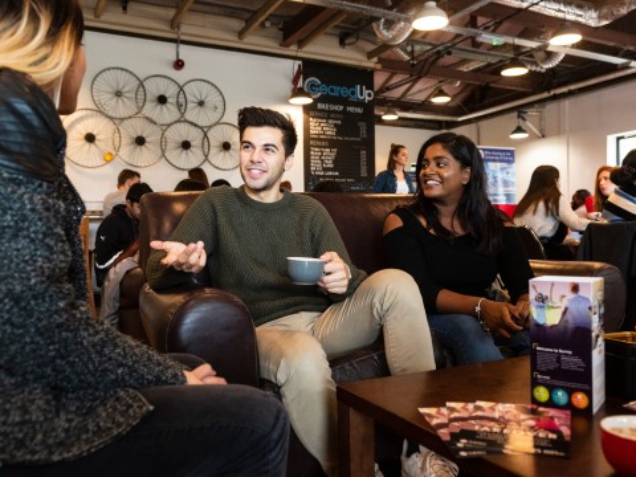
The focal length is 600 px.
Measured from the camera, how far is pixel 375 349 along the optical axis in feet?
6.34

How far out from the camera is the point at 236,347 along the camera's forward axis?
1586 millimetres

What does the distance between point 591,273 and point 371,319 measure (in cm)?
96

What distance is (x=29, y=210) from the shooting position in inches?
29.5

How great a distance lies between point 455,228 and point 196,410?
1741 millimetres

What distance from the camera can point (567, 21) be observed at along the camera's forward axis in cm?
569

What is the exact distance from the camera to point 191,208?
83.5 inches

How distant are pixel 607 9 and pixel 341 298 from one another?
5.23m

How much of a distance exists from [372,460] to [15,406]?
2.72 ft

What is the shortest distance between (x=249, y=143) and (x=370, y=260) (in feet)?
2.61

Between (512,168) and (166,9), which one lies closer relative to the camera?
(166,9)

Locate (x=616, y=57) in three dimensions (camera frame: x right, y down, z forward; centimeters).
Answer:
(373, -226, 740)

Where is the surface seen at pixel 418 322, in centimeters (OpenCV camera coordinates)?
(31, 26, 185)

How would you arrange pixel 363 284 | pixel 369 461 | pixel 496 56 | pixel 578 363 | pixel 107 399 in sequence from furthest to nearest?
pixel 496 56 → pixel 363 284 → pixel 369 461 → pixel 578 363 → pixel 107 399

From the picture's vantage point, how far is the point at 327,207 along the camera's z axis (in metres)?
2.60

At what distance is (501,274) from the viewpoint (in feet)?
8.01

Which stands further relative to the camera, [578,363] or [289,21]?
[289,21]

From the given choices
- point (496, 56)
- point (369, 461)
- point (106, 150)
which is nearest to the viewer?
point (369, 461)

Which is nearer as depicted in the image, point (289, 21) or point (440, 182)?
point (440, 182)

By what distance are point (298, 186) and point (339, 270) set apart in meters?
5.51

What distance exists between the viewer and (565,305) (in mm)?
1125

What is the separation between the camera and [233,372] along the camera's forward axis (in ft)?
5.20

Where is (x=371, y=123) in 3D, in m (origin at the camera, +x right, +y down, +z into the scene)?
(0.70, -1.48, 7.72)
